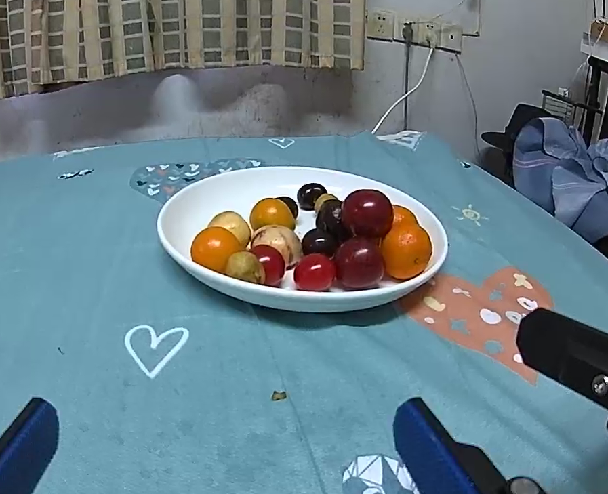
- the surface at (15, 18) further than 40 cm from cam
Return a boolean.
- True
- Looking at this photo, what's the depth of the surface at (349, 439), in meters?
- I'd estimate 0.206 m.
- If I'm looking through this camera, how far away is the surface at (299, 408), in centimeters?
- About 22.2 cm from the camera.
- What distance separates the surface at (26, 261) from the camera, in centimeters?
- Depth: 32.3 cm.
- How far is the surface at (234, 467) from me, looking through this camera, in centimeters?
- 18.5 cm.
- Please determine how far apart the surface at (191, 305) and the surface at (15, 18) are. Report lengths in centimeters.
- They're about 90.2 cm apart.
